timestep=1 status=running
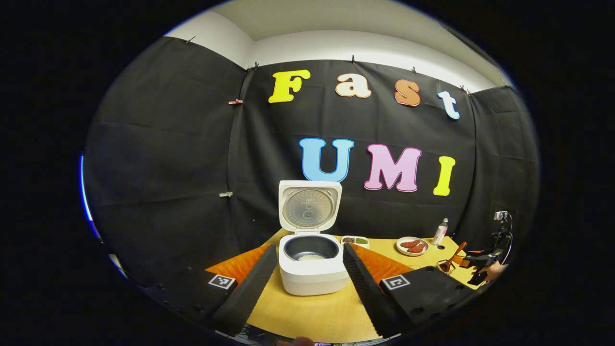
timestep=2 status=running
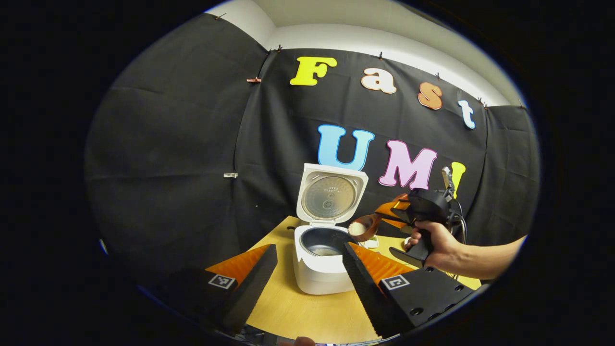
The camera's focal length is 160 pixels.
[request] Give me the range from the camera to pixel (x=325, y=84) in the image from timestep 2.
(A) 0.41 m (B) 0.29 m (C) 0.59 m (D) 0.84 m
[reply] D
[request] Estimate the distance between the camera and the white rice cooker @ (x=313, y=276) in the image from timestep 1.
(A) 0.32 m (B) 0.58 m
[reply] A
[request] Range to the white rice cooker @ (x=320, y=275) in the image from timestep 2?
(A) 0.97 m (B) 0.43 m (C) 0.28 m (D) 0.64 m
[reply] C
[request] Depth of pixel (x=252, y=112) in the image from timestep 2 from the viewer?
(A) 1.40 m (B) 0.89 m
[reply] B
